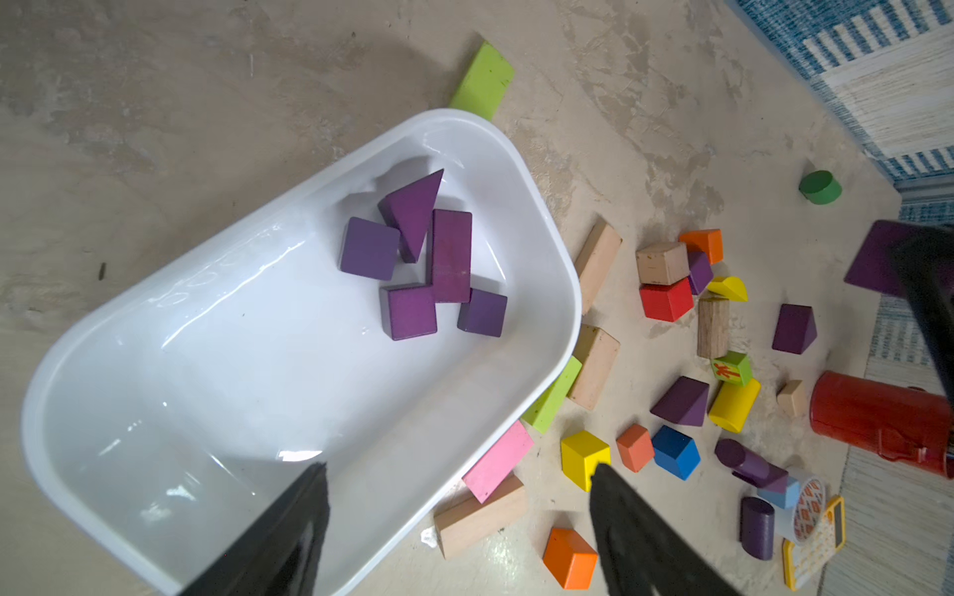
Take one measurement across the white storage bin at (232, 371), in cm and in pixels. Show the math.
Actual span ≈ 16.1 cm
Edge pixels: (223, 231), (410, 529)
Span in the image = sqrt((410 - 223)^2 + (529 - 231)^2) = 352 px
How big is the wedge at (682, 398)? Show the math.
Actual span ≈ 5.2 cm
Edge pixels: (674, 424), (690, 377)
Span in the image = sqrt((690 - 674)^2 + (424 - 377)^2) = 50 px
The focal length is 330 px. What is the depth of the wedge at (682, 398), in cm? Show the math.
Distance from the camera = focal length * actual span / span in the image = 330 * 5.2 / 50 = 34.3 cm
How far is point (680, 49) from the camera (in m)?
0.310
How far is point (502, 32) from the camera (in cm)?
24.2
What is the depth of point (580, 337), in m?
0.280
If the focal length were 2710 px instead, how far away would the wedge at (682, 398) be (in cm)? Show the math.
Distance from the camera = focal length * actual span / span in the image = 2710 * 5.2 / 50 = 281.8 cm
